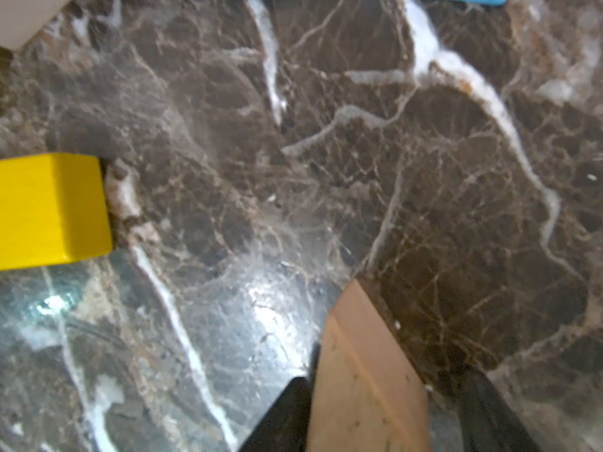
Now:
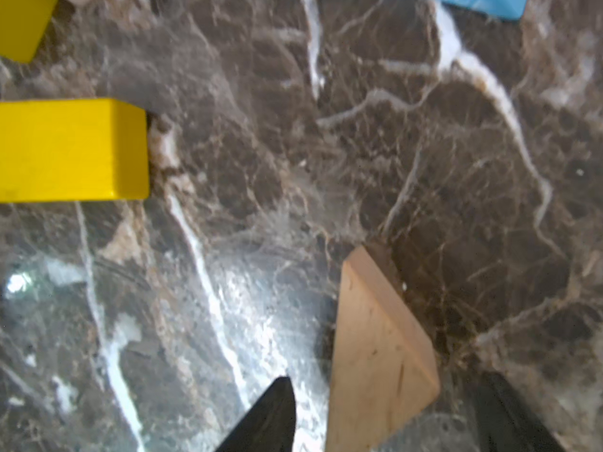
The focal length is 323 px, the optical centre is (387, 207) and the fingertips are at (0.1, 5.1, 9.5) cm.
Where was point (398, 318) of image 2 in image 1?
[385, 379]
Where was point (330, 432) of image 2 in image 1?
out of view
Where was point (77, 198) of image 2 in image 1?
[31, 264]
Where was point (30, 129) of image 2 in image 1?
out of view
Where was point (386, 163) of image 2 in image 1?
[364, 188]
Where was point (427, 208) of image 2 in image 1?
[416, 235]
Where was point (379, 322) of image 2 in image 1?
[363, 386]
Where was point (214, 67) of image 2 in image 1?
[165, 101]
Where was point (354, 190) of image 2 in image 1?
[331, 222]
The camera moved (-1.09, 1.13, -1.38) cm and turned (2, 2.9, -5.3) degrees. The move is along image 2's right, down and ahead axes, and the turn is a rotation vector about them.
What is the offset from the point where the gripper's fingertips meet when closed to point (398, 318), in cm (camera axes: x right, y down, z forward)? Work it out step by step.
Same point in image 1: (385, 379)
Lens distortion: small
Without the rotation = (385, 379) rotated by (-2, -2.9, 5.3) degrees = (352, 393)
Disparity in y = 393 − 318 = 75 px
Pixels from centre = 393 − 207 = 186 px
Depth = (focal length × move down − pixels from centre × move ahead) / disparity = (323 × 1.13 − 186 × (-1.38)) / 75 = (364.99 − (-256.68)) / 75 = 621.67 / 75 = 8.3 cm
Right of the camera ≈ 0.3 cm
Down from the camera ≈ 2.7 cm
From the fingertips = (right, down, depth) − fingertips = (0.3, 2.7, 8.3) − (0.1, 5.1, 9.5) = (0.2, -2.4, -1.2) cm
Would the fingertips close on that exact spot? no
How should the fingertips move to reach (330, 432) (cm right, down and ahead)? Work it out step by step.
Same point in image 1: out of view, so can't triangulate
Depth by eye ≈ 8.6 cm
Right of the camera ≈ -1.5 cm
Down from the camera ≈ 5.6 cm
From the fingertips = (right, down, depth) − fingertips = (-1.5, 5.6, 8.6) − (0.1, 5.1, 9.5) = (-1.6, 0.5, -0.9) cm
Would the fingertips close on that exact spot? yes
